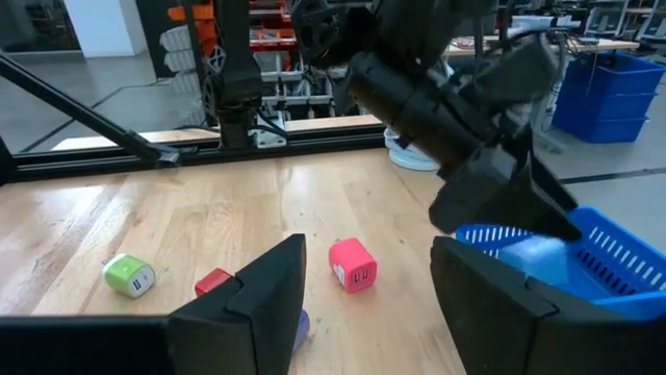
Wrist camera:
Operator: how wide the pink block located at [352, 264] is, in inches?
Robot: roughly 1.4 in
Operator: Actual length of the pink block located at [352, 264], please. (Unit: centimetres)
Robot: 5.2 cm or so.
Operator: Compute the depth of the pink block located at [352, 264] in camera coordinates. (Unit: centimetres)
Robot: Roughly 31.1 cm.
